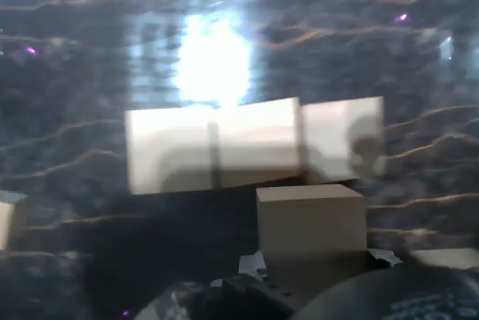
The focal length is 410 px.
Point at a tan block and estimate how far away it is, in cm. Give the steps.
Pixel: (256, 120)
Opposite edges: (256, 103), (262, 182)
Span in the image = √((262 − 256)² + (182 − 103)²) = 79 px
Real span ≈ 5.7 cm
Distance = focal length × real span ÷ span in the image = 410 × 5.7 ÷ 79 = 29.6 cm
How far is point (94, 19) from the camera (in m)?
0.279
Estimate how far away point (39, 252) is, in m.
0.291
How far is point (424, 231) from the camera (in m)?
0.322
